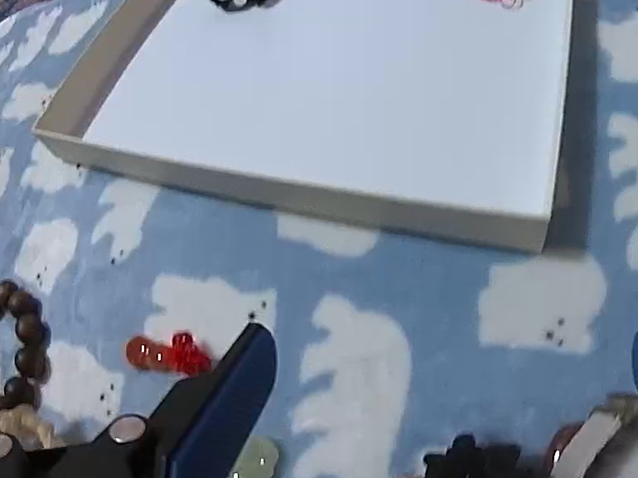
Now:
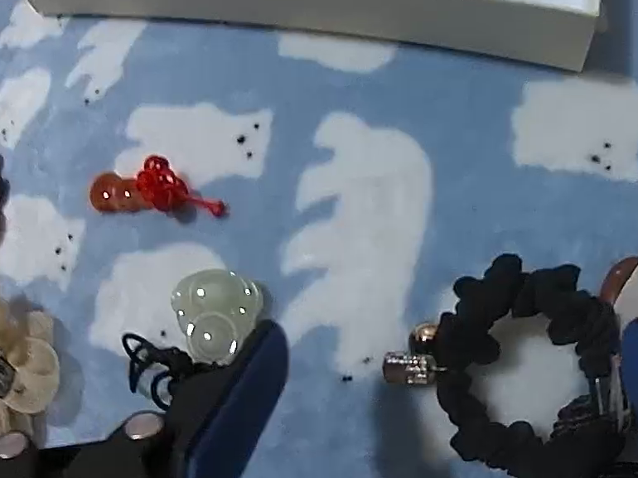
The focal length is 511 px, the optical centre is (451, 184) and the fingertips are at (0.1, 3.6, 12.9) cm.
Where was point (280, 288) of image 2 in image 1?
[291, 445]
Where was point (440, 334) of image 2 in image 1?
out of view
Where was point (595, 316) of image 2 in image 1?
out of view
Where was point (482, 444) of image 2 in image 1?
out of view
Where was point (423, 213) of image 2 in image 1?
[403, 388]
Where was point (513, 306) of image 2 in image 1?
[469, 473]
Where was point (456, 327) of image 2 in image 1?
out of view
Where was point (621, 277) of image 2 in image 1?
[563, 441]
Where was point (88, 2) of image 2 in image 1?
[103, 162]
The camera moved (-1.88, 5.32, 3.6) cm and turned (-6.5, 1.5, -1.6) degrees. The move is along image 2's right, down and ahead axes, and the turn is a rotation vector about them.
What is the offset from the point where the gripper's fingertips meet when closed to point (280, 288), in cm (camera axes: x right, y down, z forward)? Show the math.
Match in image 1: (291, 445)
Lens distortion: too large to triangulate
Depth by eye ≈ 16.9 cm
Right of the camera ≈ -6.0 cm
Down from the camera ≈ 3.7 cm
Offset = (right, down, depth) - fingertips = (-6.0, 3.7, 16.9) - (0.1, 3.6, 12.9) = (-6.1, 0.1, 4.0) cm
Between the fingers? no
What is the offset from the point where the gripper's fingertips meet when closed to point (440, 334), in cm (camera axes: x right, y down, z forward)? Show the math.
Match in image 1: out of view, so can't triangulate
Depth by eye ≈ 14.8 cm
Right of the camera ≈ -0.3 cm
Down from the camera ≈ 4.5 cm
Offset = (right, down, depth) - fingertips = (-0.3, 4.5, 14.8) - (0.1, 3.6, 12.9) = (-0.4, 0.9, 1.9) cm
Between the fingers? no
